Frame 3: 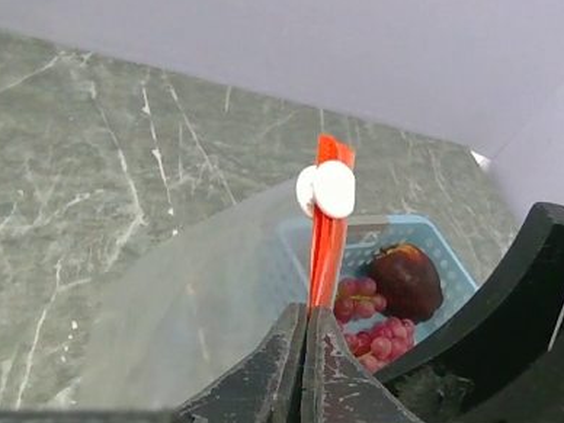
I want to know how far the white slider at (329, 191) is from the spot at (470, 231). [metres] The real-world distance between the white slider at (329, 191) and the spot at (470, 231) is approximately 0.718 m.
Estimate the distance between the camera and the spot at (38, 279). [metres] The spot at (38, 279) lies at roughly 0.458 m from the camera.
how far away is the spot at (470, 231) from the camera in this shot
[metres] The camera sees the spot at (470, 231) at a depth of 0.817 m.
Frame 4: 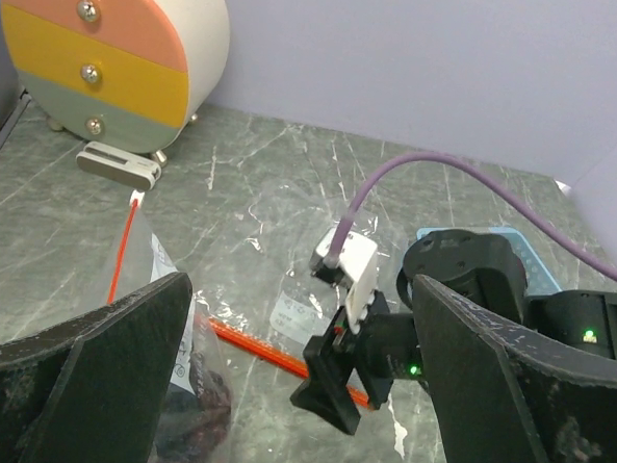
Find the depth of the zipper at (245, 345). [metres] The estimated depth of the zipper at (245, 345) from the camera is 0.470 m.
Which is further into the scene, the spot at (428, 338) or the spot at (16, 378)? Depth comparison of the spot at (428, 338) and the spot at (16, 378): the farther is the spot at (428, 338).
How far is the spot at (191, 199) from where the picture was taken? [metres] The range from the camera to the spot at (191, 199) is 0.594 m.
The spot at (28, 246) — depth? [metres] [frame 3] From the lens, the spot at (28, 246) is about 0.476 m away.
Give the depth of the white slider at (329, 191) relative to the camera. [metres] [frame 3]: The photo places the white slider at (329, 191) at a depth of 0.151 m.
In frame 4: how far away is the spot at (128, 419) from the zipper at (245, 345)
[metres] Measured point to point, the zipper at (245, 345) and the spot at (128, 419) are 0.376 m apart.
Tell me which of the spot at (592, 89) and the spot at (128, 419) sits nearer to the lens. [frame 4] From the camera's viewpoint, the closer of the spot at (592, 89) and the spot at (128, 419) is the spot at (128, 419).
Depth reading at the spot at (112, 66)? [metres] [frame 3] The distance from the camera to the spot at (112, 66) is 0.701 m.
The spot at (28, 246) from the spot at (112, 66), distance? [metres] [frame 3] The straight-line distance between the spot at (28, 246) and the spot at (112, 66) is 0.300 m.
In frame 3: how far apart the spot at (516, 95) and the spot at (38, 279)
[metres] As the crow flies, the spot at (516, 95) to the spot at (38, 279) is 0.801 m.
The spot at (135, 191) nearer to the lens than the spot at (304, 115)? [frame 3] yep
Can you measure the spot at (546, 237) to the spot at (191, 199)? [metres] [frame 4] From the spot at (546, 237) to the spot at (191, 199) it is 0.690 m.
